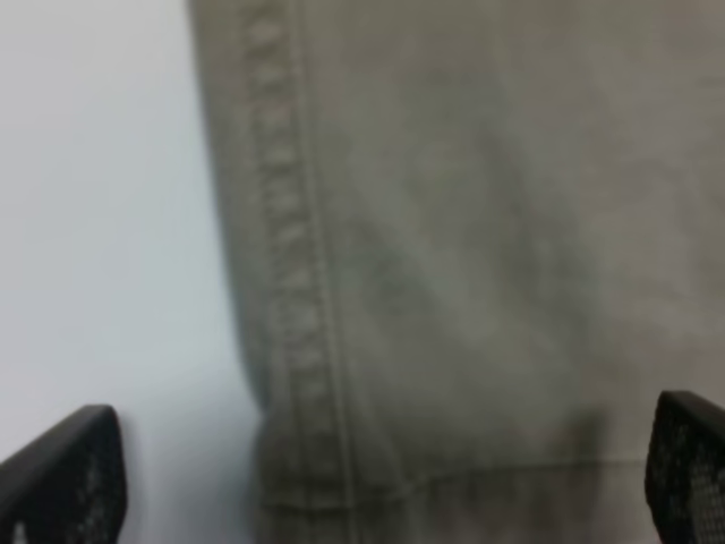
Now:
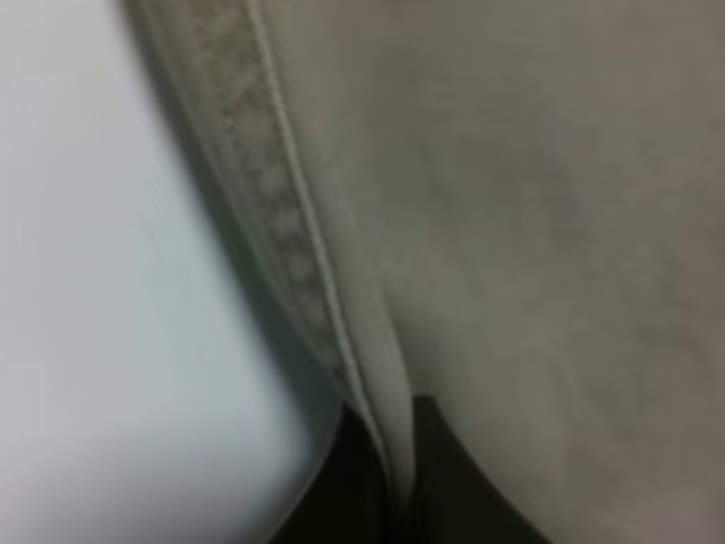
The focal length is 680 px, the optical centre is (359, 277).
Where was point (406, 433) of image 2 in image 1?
on the gripper
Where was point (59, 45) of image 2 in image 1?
out of view
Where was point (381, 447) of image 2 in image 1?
on the gripper
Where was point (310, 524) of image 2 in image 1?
on the gripper
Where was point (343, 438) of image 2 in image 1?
on the gripper
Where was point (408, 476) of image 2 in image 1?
on the gripper
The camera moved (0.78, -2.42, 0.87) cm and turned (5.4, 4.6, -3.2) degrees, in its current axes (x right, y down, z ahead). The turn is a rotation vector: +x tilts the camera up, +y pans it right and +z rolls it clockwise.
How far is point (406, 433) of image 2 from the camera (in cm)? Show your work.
In image 1: it moves with the camera, so can't triangulate
Depth ≈ 10.2 cm
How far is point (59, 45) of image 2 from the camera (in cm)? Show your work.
In image 1: out of view, so can't triangulate
Depth ≈ 10.4 cm
